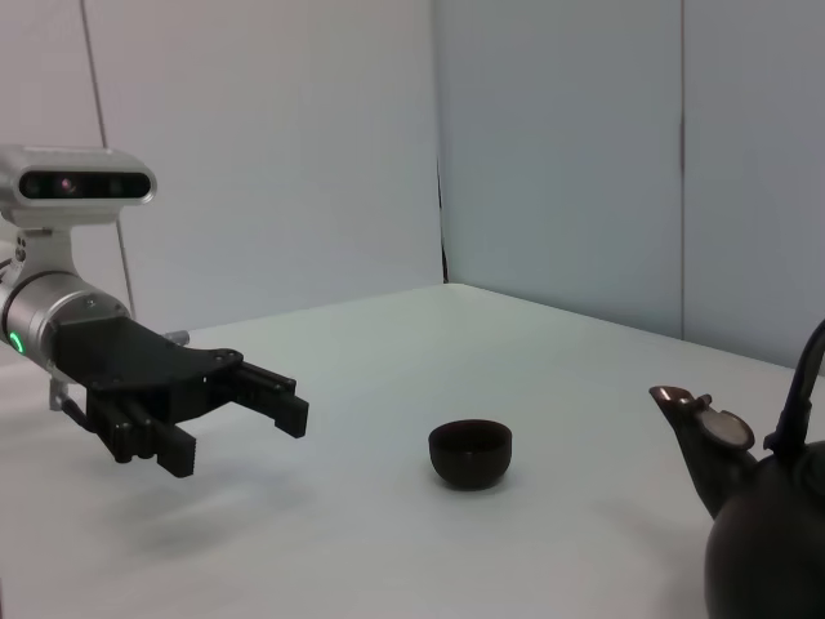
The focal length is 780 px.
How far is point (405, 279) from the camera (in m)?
1.028
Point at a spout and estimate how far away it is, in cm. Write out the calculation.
Location: (714, 439)
Edge pixels: (682, 453), (746, 423)
Apparent size = √((746 − 682)² + (453 − 423)²) = 71 px
True size ≈ 2.8 cm
Depth = focal length × true size ÷ apparent size = 780 × 2.8 ÷ 71 = 30.8 cm
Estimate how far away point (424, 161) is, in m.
1.011
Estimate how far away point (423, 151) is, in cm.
100.7
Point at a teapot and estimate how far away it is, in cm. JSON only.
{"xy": [766, 506], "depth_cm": 27.2}
